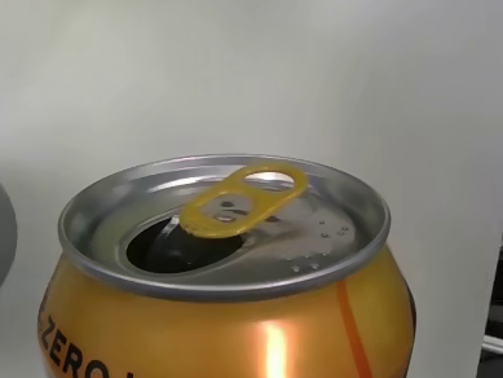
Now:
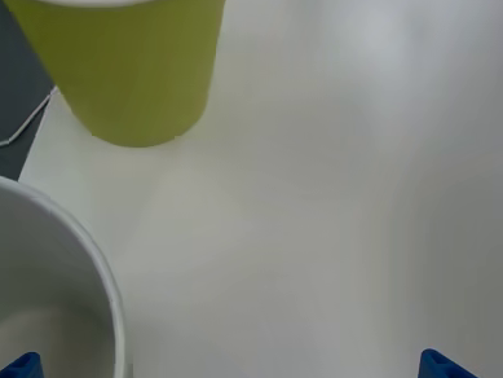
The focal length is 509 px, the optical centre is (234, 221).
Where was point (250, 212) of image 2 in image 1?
[164, 74]
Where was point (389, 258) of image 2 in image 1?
[308, 142]
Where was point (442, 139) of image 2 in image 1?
[391, 18]
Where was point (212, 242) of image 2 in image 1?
[118, 102]
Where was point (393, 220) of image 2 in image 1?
[320, 102]
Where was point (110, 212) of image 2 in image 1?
[4, 54]
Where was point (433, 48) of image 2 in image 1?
out of view
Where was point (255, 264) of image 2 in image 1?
[162, 132]
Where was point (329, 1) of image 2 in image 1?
out of view
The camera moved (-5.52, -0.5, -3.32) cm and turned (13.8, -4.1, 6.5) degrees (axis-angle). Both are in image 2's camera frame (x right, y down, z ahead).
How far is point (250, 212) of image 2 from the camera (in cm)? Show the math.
In image 1: (164, 74)
Lens distortion: small
Corrected for the turn = (164, 74) rotated by (-13.8, 4.1, -6.5) degrees = (194, 207)
Shift in x = 194 − 250 = -56 px
Pixels from centre = 194 − 234 = -40 px
Depth = (focal length × move right − pixels from centre × move ahead) ÷ shift = (509 × (-5.52) − (-40) × (-3.32)) ÷ (-56) = (-2809.68 − 132.8) ÷ (-56) = -2942.48 ÷ (-56) = 52.5 cm
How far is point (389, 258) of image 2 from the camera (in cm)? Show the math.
In image 1: (308, 142)
Lens distortion: small
Corrected for the turn = (308, 142) rotated by (-13.8, 4.1, -6.5) degrees = (342, 255)
Shift in x = 342 − 389 = -47 px
Pixels from centre = 342 − 234 = 108 px
Depth = (focal length × move right − pixels from centre × move ahead) ÷ shift = (509 × (-5.52) − 108 × (-3.32)) ÷ (-47) = (-2809.68 − (-358.56)) ÷ (-47) = -2451.12 ÷ (-47) = 52.2 cm
